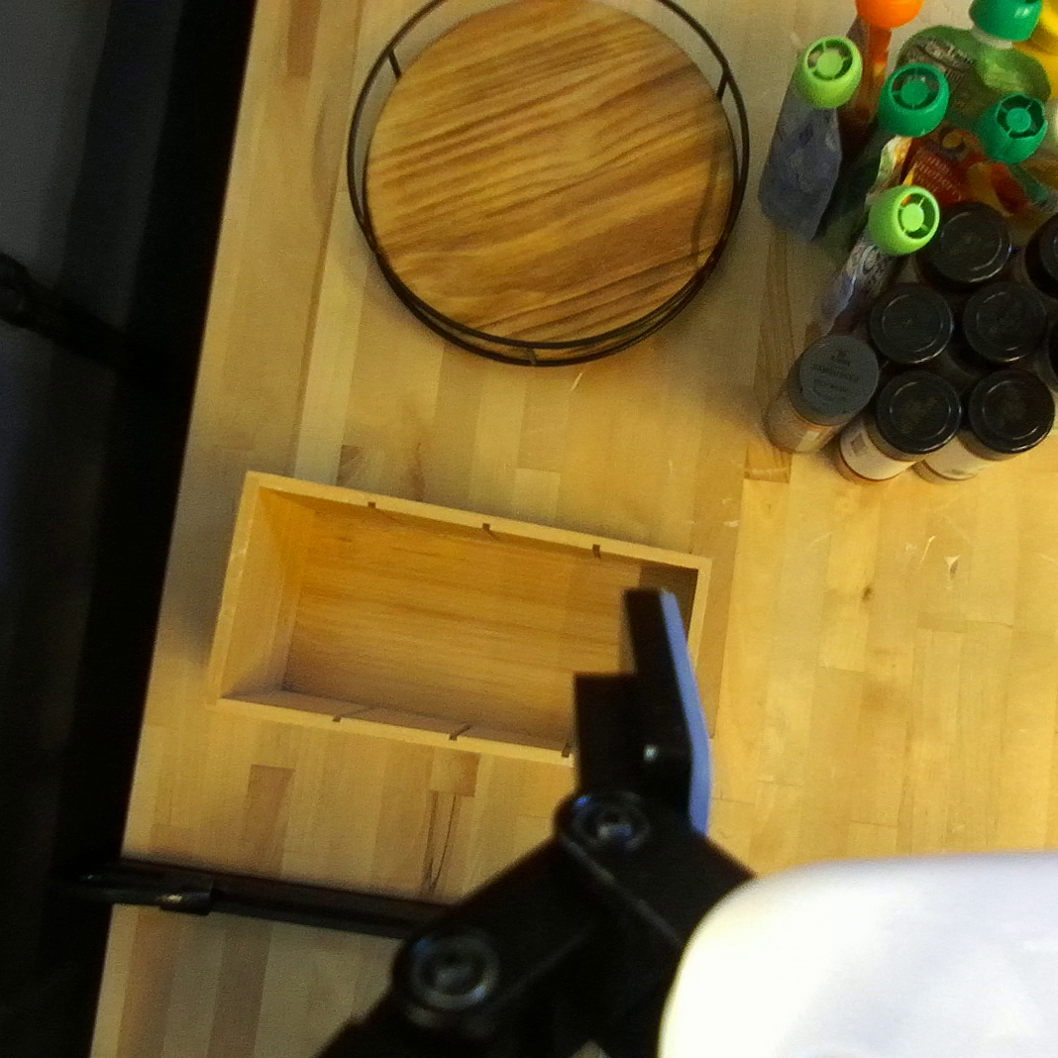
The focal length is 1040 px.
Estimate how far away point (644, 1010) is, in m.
0.108
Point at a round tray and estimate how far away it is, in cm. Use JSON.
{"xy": [546, 143], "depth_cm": 64.3}
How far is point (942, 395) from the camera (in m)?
0.530
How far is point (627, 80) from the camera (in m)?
0.643
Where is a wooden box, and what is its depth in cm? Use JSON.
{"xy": [420, 614], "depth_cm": 63.9}
